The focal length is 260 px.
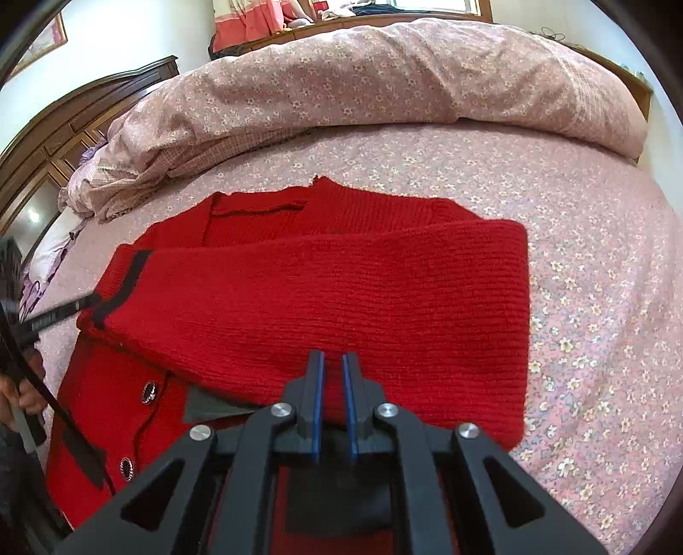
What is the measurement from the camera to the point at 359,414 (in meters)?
0.077

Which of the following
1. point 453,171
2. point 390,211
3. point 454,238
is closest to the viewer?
point 454,238

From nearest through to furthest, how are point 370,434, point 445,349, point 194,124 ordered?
point 370,434 → point 445,349 → point 194,124

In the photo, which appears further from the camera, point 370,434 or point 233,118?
point 233,118

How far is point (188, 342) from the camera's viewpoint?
15.0cm

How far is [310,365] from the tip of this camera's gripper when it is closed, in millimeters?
25

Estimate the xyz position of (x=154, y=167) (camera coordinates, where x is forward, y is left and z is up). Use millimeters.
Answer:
(350, 312, 222)

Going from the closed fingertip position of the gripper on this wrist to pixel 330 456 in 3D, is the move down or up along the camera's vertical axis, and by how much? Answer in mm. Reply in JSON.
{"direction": "down", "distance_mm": 42}

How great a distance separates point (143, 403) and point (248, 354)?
111 mm

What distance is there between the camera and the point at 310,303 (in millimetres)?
148

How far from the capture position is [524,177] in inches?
7.93

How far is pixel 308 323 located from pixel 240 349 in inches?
1.68

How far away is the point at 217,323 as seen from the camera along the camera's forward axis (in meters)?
0.155

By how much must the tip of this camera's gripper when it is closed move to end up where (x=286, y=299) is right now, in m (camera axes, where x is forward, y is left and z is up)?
(0.026, 0.027, 0.032)

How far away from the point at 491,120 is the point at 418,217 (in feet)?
0.833

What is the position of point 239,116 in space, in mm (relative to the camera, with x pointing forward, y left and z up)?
(296, 129, 250)

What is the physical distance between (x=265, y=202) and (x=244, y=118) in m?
0.163

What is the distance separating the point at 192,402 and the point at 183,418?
1.6cm

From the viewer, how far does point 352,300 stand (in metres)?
0.147

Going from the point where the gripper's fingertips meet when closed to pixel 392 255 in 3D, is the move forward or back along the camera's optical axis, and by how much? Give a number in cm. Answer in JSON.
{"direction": "forward", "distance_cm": 3.0}

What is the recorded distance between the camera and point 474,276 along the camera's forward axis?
12.8 cm

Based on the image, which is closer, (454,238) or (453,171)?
(454,238)

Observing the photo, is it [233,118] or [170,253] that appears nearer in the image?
[170,253]

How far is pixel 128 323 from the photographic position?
173mm

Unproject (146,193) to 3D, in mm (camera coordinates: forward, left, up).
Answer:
(430, 394, 211)

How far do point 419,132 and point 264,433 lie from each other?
0.365 metres

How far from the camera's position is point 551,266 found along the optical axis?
0.146 meters
